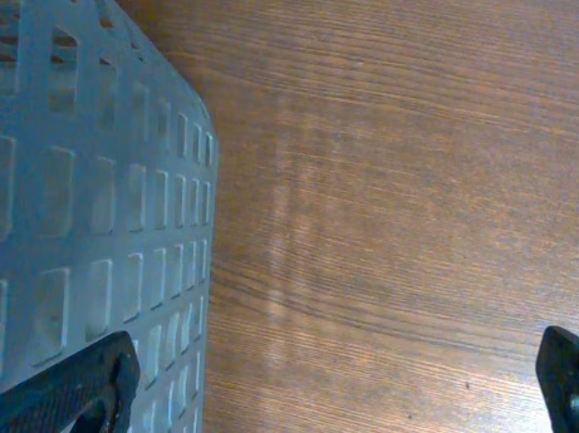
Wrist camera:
* **the grey perforated bin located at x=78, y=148 along-axis offset from fingertips:** 5 cm
* **gripper aim correction toward the grey perforated bin:** 8 cm left, 3 cm up
